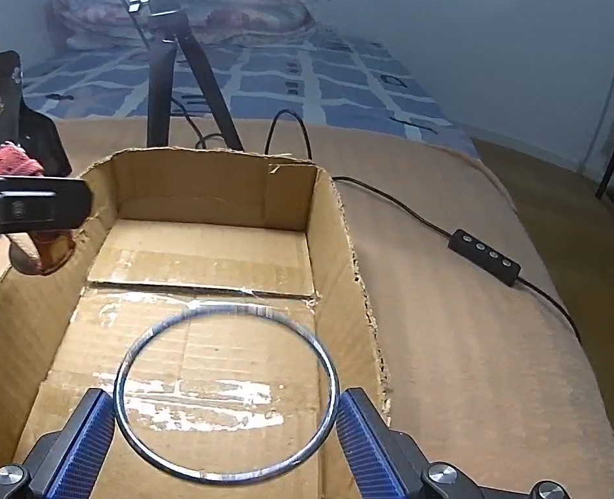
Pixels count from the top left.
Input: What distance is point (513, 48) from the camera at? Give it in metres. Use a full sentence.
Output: In this image, the depth of point (513, 48) is roughly 1.350 metres.
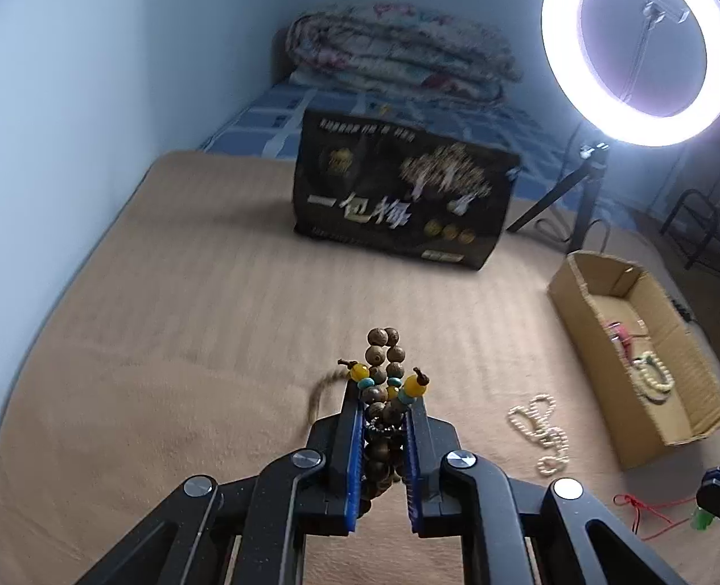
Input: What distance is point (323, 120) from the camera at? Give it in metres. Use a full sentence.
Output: In this image, the depth of point (323, 120) is roughly 0.323 metres.
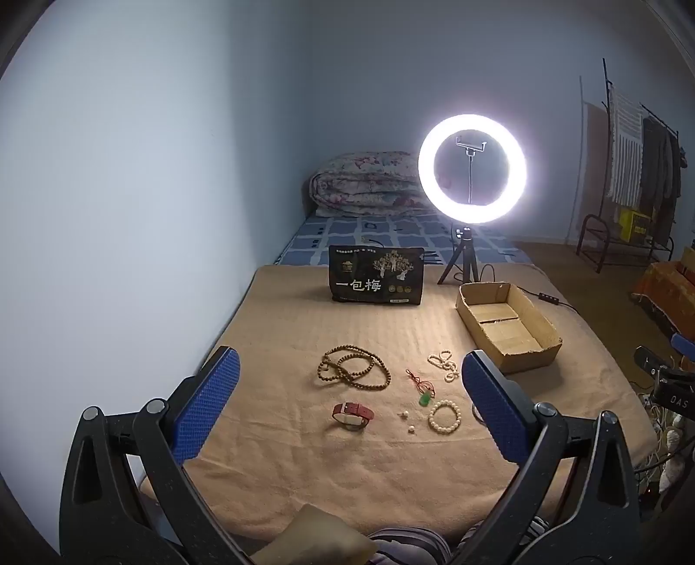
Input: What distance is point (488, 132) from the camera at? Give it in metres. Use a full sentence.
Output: In this image, the depth of point (488, 132) is roughly 0.473 metres.
